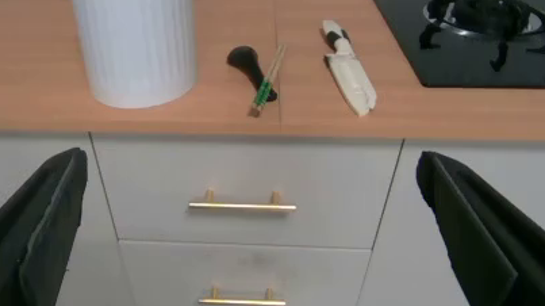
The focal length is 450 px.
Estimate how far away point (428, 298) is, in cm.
72.7
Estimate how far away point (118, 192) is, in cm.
60.8
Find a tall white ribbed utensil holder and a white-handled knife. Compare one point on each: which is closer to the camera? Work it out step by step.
Tall white ribbed utensil holder: at (130, 14), depth ≈ 46.4 cm
White-handled knife: at (346, 67), depth ≈ 58.0 cm
Depths: 46.4 < 58.0
Answer: tall white ribbed utensil holder
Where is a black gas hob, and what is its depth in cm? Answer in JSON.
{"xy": [524, 25], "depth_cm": 68.2}
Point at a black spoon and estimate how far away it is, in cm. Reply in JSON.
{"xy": [253, 64], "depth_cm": 58.1}
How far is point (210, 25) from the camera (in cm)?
72.5
